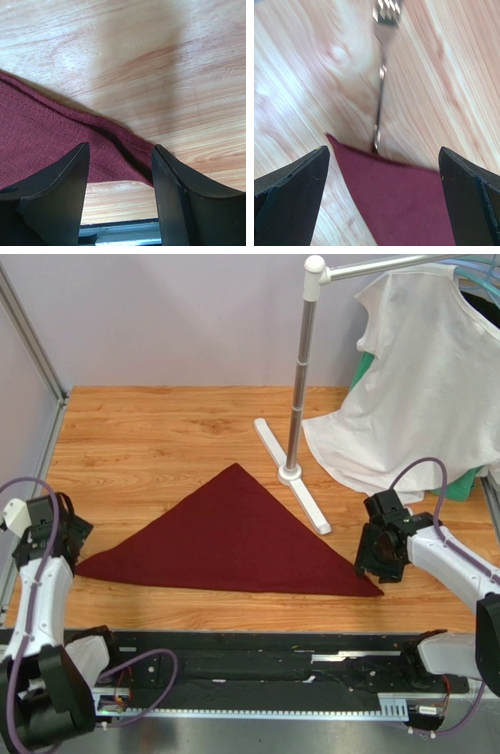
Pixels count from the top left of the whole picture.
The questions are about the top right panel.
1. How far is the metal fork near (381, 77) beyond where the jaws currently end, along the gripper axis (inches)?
About 3.6 inches
